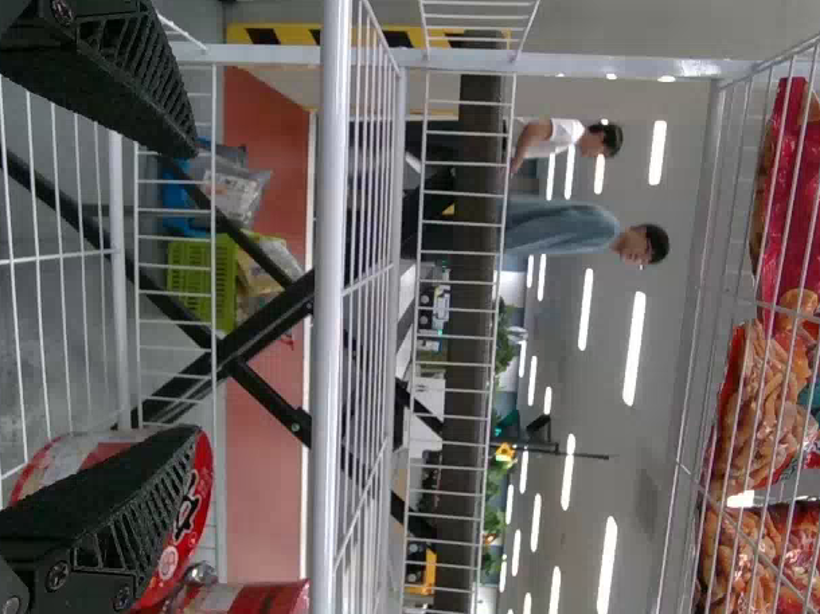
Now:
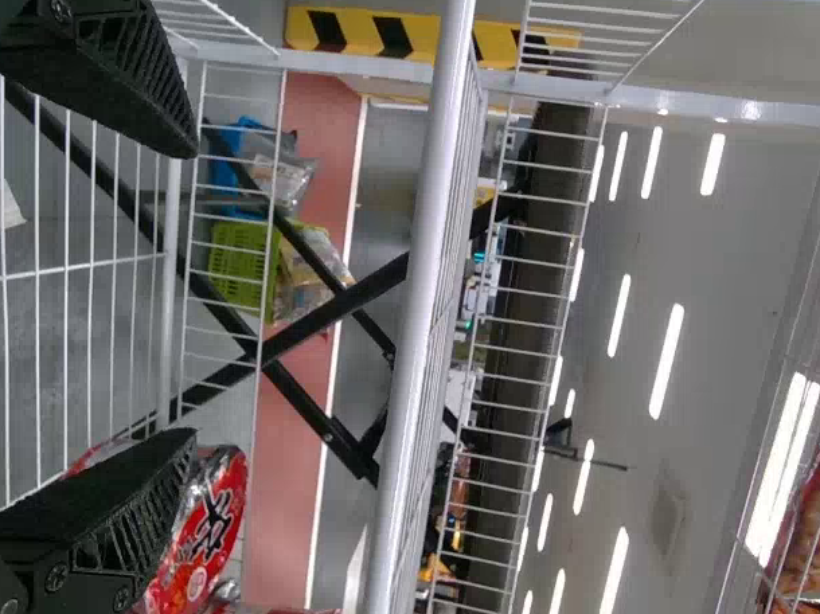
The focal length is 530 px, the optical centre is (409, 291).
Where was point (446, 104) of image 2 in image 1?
[336, 44]
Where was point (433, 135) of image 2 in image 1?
[327, 72]
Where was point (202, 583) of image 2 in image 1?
[174, 563]
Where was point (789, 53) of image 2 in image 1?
[703, 37]
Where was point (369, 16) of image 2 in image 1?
[305, 29]
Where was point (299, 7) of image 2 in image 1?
[236, 25]
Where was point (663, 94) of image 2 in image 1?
[561, 58]
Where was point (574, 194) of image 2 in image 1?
[496, 157]
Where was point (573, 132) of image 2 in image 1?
[488, 100]
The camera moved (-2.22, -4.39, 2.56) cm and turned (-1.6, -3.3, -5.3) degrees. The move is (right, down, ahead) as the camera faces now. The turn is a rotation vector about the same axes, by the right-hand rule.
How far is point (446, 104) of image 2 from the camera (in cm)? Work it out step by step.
Same point in image 1: (336, 44)
Lens distortion: small
Without the rotation = (336, 44) rotated by (1.6, 3.3, 5.3) degrees = (390, 23)
Disparity in y = 23 - 104 = -81 px
Pixels from centre = 23 - 291 = -268 px
Depth = (focal length * move down - pixels from centre * move ahead) / disparity = (530 * (-4.39) - (-268) * 2.56) / (-81) = (-2326.7 - (-686.08)) / (-81) = -1640.62 / (-81) = 20.3 cm
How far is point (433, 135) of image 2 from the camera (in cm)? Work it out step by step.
Same point in image 1: (327, 72)
Lens distortion: small
Without the rotation = (327, 72) rotated by (1.6, 3.3, 5.3) degrees = (378, 51)
Disparity in y = 51 - 135 = -84 px
Pixels from centre = 51 - 291 = -240 px
Depth = (focal length * move down - pixels from centre * move ahead) / disparity = (530 * (-4.39) - (-240) * 2.56) / (-84) = (-2326.7 - (-614.4)) / (-84) = -1712.3 / (-84) = 20.4 cm
